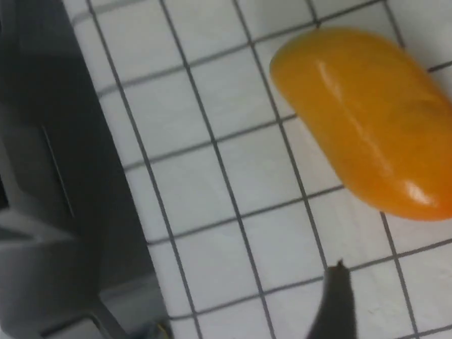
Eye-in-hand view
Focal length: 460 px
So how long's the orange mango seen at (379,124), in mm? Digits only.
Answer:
116
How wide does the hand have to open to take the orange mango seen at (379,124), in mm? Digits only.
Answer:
65
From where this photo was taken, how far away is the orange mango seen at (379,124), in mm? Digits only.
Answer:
222
